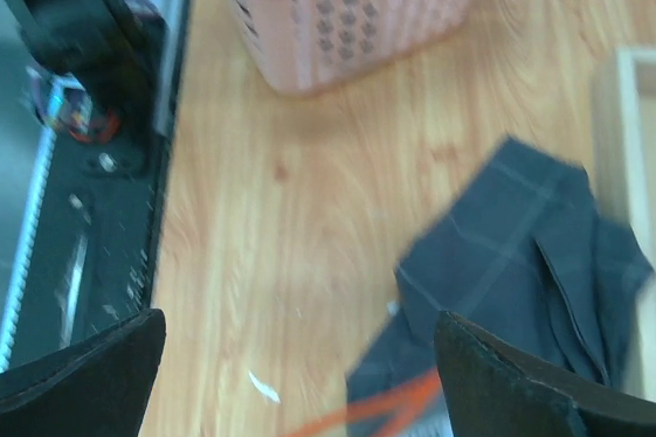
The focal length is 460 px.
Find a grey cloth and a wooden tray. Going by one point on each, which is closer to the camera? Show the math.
Grey cloth: pixel (524, 258), depth ≈ 39.2 cm
Wooden tray: pixel (643, 89), depth ≈ 45.0 cm
Depths: 39.2 < 45.0
Closer to the camera: grey cloth
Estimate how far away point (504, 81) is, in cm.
47.8
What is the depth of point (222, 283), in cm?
43.1
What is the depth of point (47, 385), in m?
0.09
